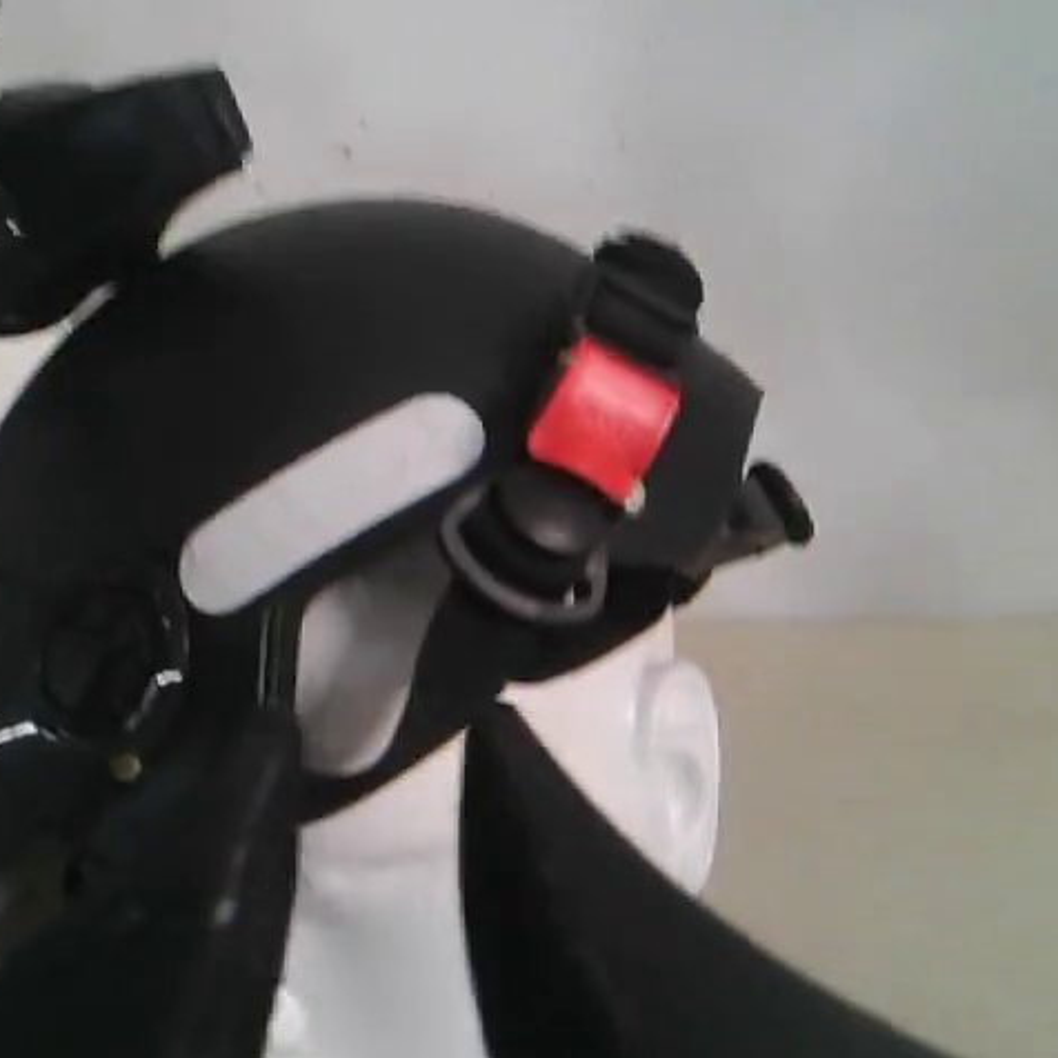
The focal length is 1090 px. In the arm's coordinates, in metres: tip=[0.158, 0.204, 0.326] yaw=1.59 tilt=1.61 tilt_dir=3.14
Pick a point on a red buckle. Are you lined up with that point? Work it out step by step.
Red buckle: at (603, 427)
Where the gripper would land, going straight down: below the picture
Error right in the picture ~ 0.044 m
Error up in the picture ~ 0.087 m
Picture right, in the arm's axes = (cos(yaw), sin(yaw)) = (cos(1.59), sin(1.59)) = (-0.019, 1.000)
Picture up, in the arm's axes = (-sin(yaw), cos(yaw)) = (-1.000, -0.019)
Move = error right * picture right + error up * picture up = 0.044 * (-0.019, 1.000) + 0.087 * (-1.000, -0.019) = (-0.088, 0.042) m
New position = tip + move = (0.158, 0.204) + (-0.088, 0.042) = (0.070, 0.246) m
Distance to move = sqrt((-0.088)**2 + 0.042**2) = 0.098 m
Lined up (within 0.02 m)? 0.098 >= 0.02, so no
